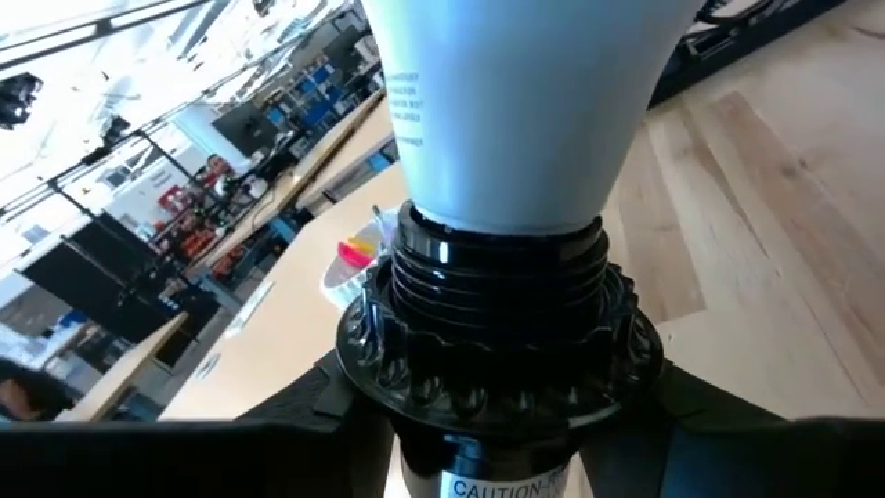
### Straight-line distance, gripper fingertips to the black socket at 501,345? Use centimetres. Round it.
4 centimetres.

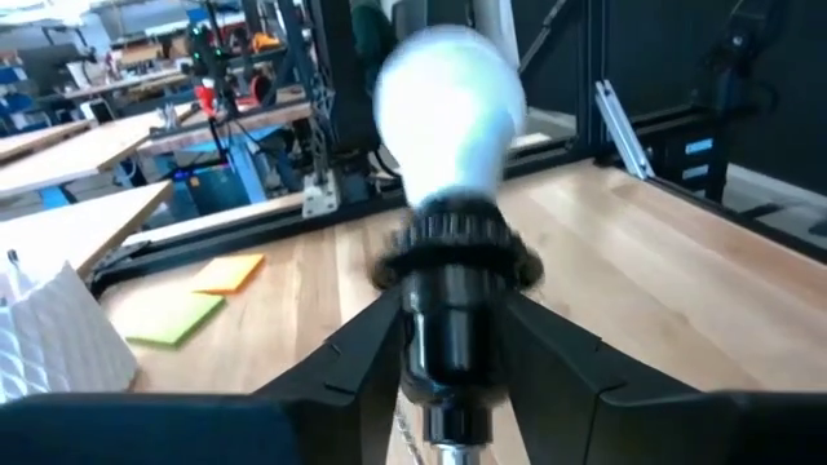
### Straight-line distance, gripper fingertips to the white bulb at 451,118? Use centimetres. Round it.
6 centimetres.

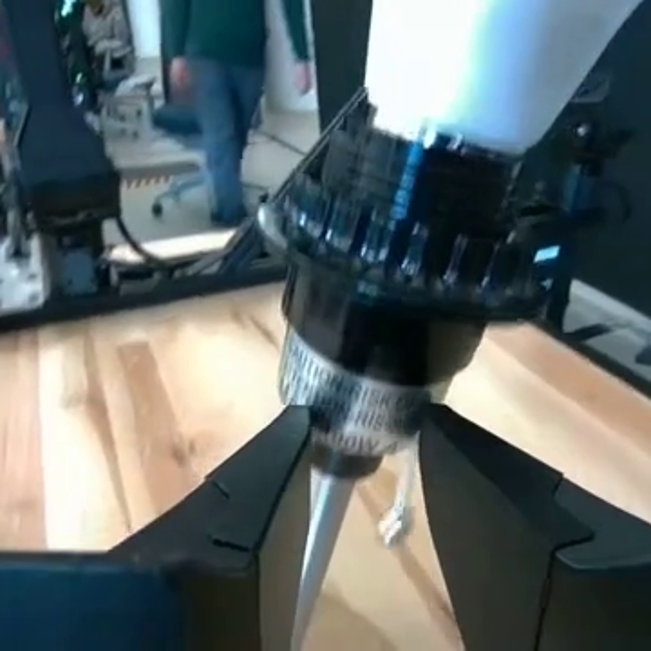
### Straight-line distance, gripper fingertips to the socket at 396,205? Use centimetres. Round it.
4 centimetres.

